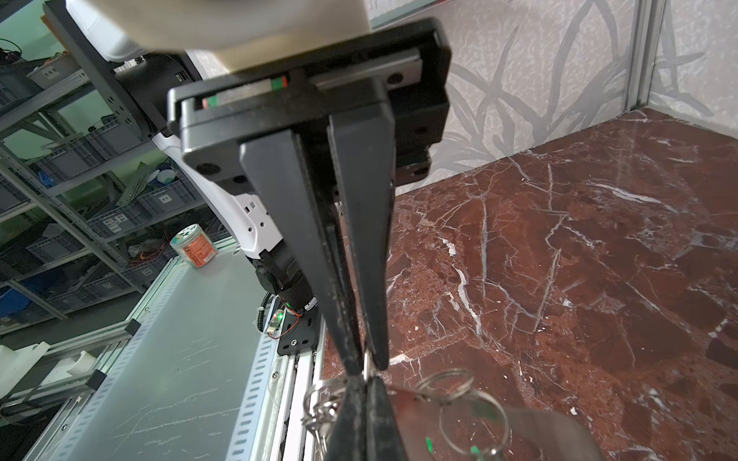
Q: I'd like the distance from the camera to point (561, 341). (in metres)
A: About 0.345m.
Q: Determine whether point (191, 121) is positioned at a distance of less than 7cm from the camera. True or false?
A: false
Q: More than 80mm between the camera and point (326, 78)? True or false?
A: true
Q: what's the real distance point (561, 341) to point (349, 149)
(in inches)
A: Roughly 14.7in in a straight line.
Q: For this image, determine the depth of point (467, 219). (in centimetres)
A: It's 55.6cm away.
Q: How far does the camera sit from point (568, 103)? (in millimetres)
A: I'd estimate 673mm.
